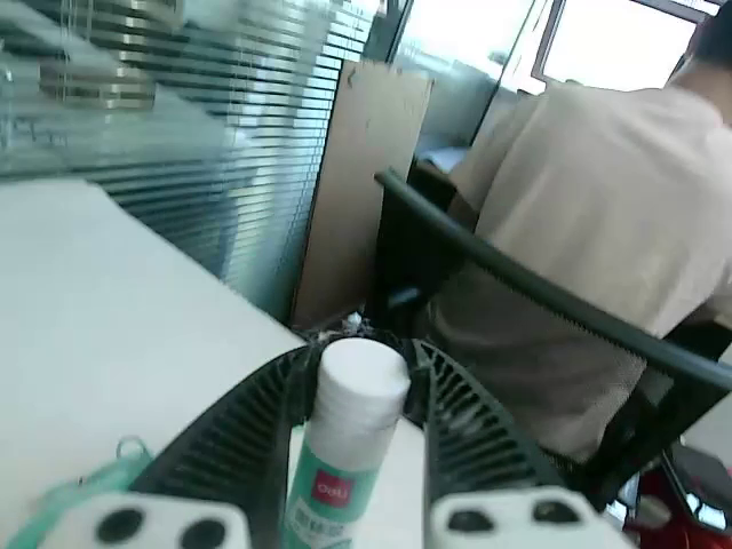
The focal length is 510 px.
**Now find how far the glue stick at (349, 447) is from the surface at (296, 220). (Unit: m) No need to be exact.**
1.21

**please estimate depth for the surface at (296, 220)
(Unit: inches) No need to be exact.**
51

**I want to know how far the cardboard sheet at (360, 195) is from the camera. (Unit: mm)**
1398

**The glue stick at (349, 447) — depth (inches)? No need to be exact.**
5

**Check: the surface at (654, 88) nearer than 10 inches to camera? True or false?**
false

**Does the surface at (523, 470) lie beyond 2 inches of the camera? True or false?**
true

